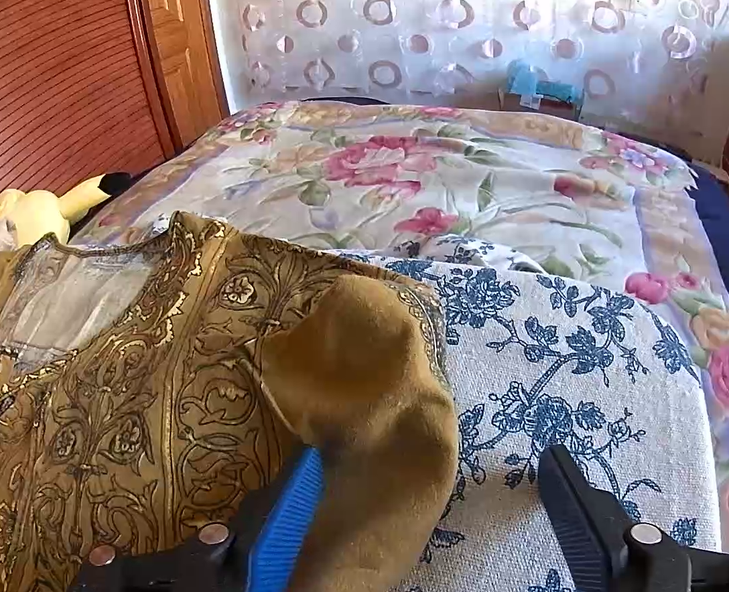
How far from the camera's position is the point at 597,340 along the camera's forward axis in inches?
5.80

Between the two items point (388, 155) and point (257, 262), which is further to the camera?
point (388, 155)

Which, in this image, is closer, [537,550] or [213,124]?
[537,550]

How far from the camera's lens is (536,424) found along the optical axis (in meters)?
0.12

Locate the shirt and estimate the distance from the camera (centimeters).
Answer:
[98, 394], 15.2 centimeters

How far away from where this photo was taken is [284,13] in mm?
1498

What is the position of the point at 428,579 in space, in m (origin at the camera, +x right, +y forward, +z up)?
(0.015, 0.096, -0.078)

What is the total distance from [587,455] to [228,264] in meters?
0.17

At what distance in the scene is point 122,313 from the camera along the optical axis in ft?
0.62

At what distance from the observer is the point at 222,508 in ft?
0.38

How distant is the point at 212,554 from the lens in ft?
0.22

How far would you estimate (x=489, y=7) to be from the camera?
1.25m

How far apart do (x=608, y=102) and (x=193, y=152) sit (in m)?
1.41

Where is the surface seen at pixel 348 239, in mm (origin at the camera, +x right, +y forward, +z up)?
(-25, 641, 87)

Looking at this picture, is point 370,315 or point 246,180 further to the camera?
point 246,180

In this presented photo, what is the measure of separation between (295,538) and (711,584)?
9.4 centimetres

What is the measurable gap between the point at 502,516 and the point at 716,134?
1795 mm

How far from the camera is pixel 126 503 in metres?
0.12
